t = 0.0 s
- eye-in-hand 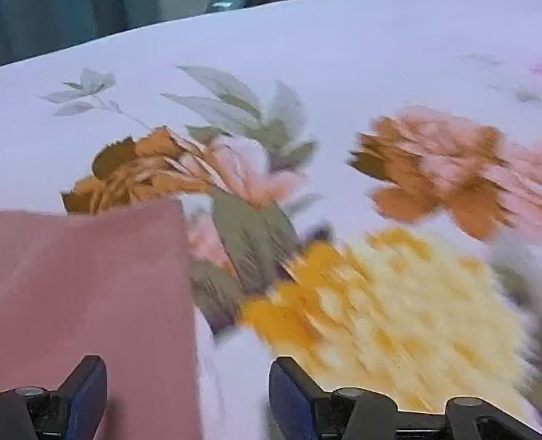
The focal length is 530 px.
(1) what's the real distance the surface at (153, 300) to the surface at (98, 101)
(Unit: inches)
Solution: 8 inches.
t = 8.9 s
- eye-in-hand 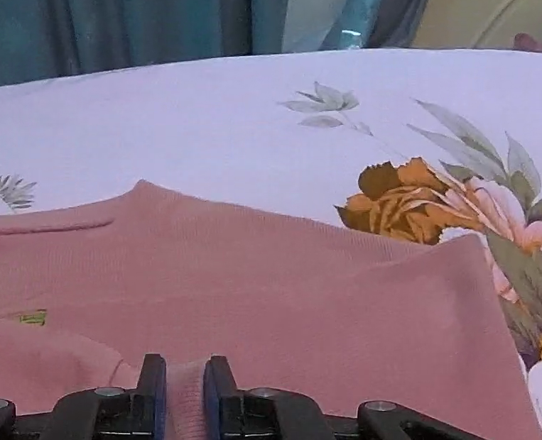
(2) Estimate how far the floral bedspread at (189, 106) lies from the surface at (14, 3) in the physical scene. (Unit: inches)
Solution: 40 inches.
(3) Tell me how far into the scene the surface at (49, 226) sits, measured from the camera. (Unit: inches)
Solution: 11 inches.
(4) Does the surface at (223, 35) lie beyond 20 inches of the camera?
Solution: Yes.
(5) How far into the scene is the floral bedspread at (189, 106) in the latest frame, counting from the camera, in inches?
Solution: 16 inches.
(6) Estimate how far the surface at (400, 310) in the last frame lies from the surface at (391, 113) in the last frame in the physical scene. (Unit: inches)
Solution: 8 inches.
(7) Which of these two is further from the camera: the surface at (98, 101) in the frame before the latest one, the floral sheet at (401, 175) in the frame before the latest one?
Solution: The surface at (98, 101) in the frame before the latest one.
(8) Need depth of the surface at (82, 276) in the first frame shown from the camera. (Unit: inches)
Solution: 9 inches.
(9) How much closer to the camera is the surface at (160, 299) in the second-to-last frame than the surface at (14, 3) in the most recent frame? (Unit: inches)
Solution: 35 inches.
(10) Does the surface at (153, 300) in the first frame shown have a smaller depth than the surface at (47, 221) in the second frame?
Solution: Yes.
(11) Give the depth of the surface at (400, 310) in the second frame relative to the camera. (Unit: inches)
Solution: 9 inches.
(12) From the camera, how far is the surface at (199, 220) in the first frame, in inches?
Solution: 11 inches.
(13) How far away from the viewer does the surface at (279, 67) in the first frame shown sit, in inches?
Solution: 15 inches.
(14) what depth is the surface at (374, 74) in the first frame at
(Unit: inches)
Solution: 15 inches.
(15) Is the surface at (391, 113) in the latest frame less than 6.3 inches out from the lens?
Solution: No.
